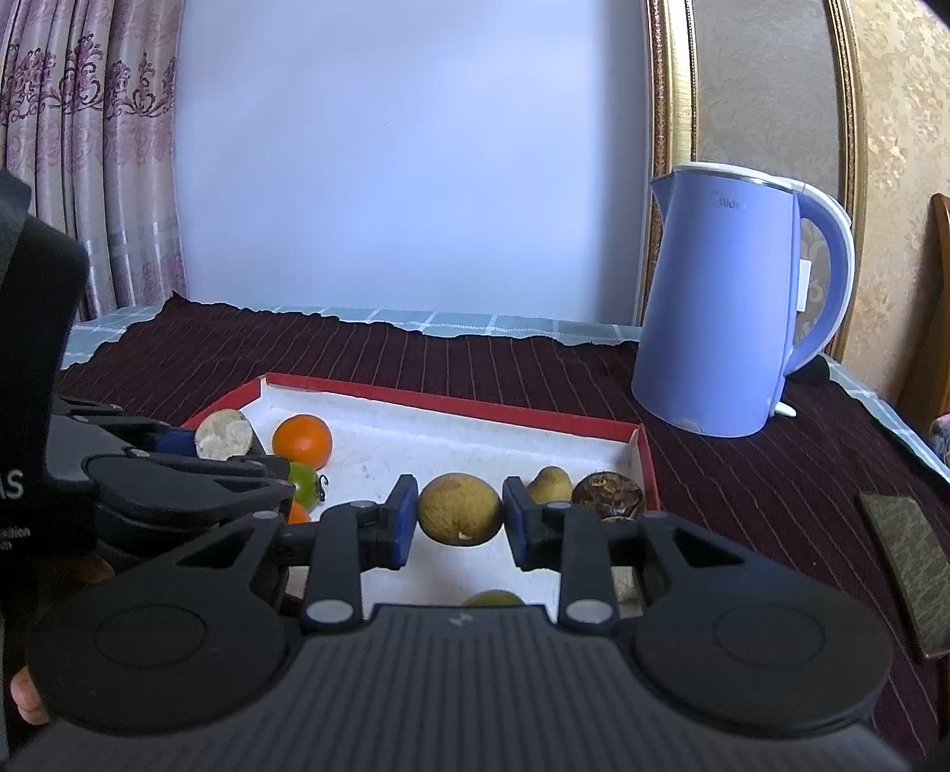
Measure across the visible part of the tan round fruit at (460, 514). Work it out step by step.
Physical size ≈ 2.3 cm
Edge pixels: (460, 472), (460, 546)
Apparent size = 546 - 472 = 74 px
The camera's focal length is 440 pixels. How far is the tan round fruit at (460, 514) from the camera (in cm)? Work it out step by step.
Distance from the camera = focal length · physical size / apparent size = 440 · 2.3 / 74 = 13.7 cm
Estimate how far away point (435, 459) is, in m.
0.317
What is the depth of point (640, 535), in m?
0.080
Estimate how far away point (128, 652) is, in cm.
3.8
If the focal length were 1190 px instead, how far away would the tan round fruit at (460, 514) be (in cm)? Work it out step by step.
Distance from the camera = focal length · physical size / apparent size = 1190 · 2.3 / 74 = 37.0 cm
